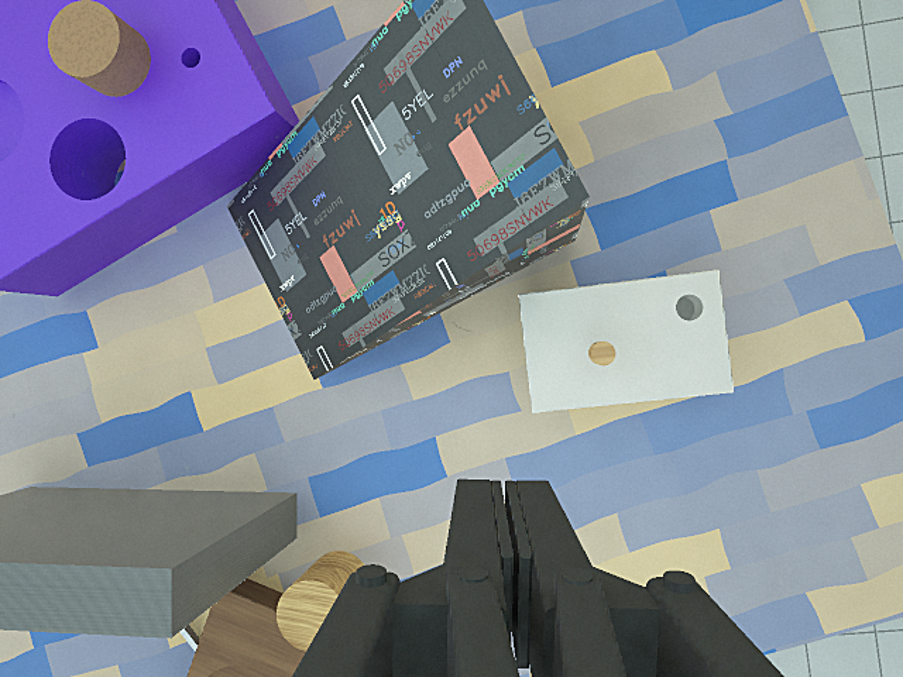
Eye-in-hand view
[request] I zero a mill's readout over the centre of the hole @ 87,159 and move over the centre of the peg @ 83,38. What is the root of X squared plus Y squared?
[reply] 4.2 cm
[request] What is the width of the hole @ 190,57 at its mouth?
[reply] 0.8 cm
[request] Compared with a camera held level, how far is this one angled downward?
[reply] 83°
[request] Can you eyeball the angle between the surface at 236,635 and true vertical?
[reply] 90°
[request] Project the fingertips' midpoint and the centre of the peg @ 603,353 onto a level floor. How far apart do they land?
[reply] 4.9 cm
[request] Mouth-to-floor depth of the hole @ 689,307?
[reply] 1.6 cm
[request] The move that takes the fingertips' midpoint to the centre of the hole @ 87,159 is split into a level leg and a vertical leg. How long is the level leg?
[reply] 21.3 cm
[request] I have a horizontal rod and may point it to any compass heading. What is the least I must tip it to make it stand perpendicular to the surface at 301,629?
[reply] 90°
